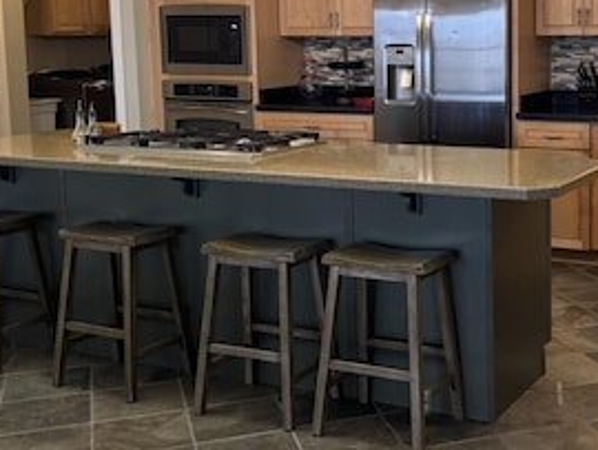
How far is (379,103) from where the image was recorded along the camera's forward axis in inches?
223

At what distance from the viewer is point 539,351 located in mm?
3589

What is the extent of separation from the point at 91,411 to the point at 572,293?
242 cm

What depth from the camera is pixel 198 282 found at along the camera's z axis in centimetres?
398

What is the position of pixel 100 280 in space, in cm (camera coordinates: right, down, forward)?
(-83, 23, 421)

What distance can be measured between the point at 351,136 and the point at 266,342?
95.1 inches

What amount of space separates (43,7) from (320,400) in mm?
6604

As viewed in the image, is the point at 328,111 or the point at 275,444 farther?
the point at 328,111

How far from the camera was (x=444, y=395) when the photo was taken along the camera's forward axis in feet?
11.0

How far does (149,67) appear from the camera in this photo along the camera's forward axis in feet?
21.6

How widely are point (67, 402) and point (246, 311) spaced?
2.52ft

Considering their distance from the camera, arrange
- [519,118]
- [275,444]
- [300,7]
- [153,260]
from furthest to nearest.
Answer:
[300,7], [519,118], [153,260], [275,444]

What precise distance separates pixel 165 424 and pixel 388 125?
8.89 ft

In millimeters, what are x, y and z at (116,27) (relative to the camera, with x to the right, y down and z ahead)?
(-1218, -1340, 6486)

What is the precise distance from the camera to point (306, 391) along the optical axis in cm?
369

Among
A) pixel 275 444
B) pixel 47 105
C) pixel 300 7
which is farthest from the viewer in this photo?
pixel 47 105

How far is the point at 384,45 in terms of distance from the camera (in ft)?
18.2

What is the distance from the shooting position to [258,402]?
3619 millimetres

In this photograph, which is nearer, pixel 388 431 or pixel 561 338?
pixel 388 431

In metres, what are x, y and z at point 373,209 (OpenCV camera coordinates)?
(0.27, -0.06, 3.40)

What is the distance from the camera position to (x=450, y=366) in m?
3.22

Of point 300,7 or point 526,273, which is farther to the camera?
point 300,7

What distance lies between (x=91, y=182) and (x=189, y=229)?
508 mm
